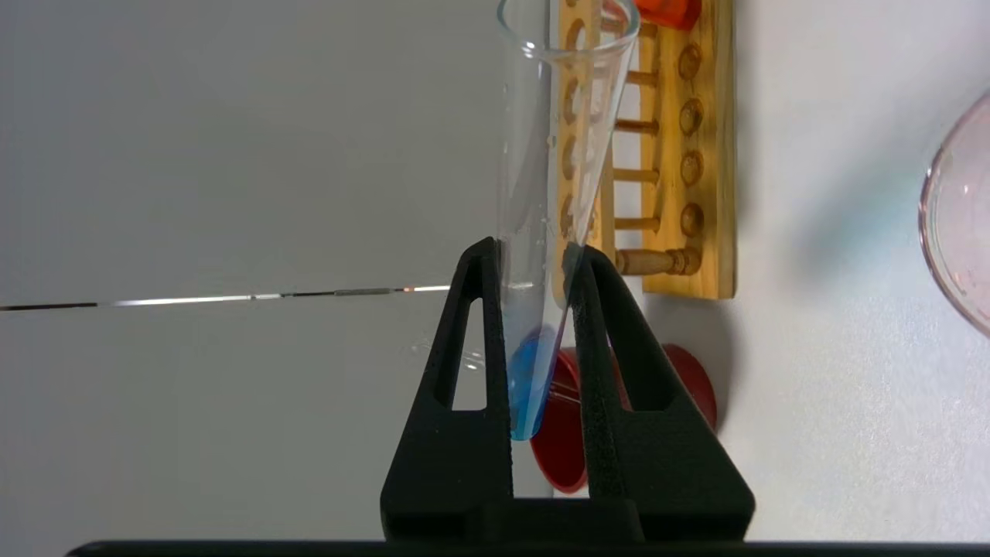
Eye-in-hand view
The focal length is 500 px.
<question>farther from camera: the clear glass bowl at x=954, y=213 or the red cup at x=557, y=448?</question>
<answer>the red cup</answer>
